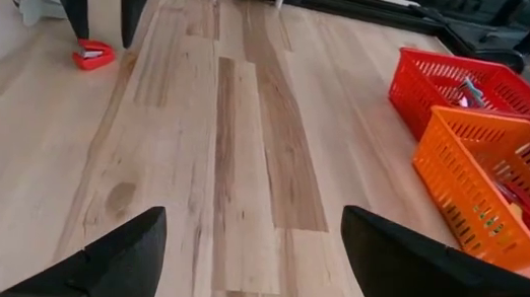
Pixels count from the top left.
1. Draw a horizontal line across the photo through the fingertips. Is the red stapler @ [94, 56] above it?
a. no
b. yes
b
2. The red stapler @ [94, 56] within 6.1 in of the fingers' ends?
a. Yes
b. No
b
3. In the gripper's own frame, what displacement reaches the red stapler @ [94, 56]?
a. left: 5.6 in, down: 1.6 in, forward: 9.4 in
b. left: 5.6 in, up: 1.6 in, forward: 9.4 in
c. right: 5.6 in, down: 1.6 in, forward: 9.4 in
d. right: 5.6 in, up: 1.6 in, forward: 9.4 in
b
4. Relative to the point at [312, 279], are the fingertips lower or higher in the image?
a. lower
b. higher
b
